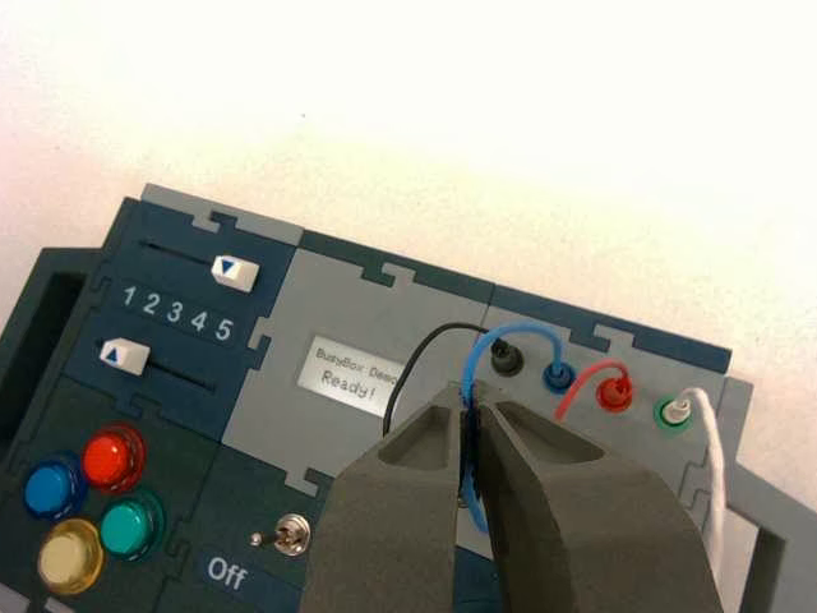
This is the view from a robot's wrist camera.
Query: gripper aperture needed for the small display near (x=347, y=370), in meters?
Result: approximately 0.025 meters
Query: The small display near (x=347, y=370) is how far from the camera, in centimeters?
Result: approximately 24.8 centimeters
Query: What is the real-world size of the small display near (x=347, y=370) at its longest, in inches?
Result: approximately 1.8 inches
